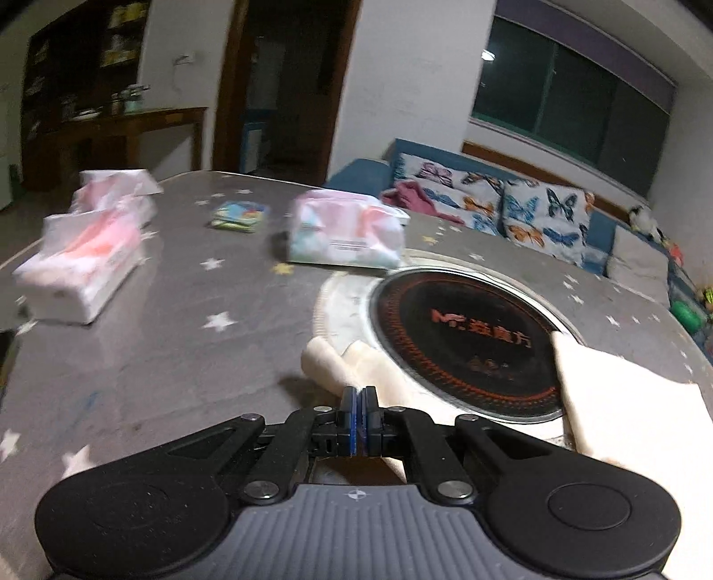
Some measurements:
Operator: How far is point 418,433 located from the round black cooktop at pixel 464,344? Reply in plain English.
Robot: The distance is about 22.4 cm.
Operator: Camera-to-round black cooktop at pixel 464,344 range? Reply in plain English.
Robot: Its depth is about 29.7 cm.
Operator: The cream garment at pixel 633,402 is how far from the camera? Reply in plain English.
Robot: 24.9 cm or so.
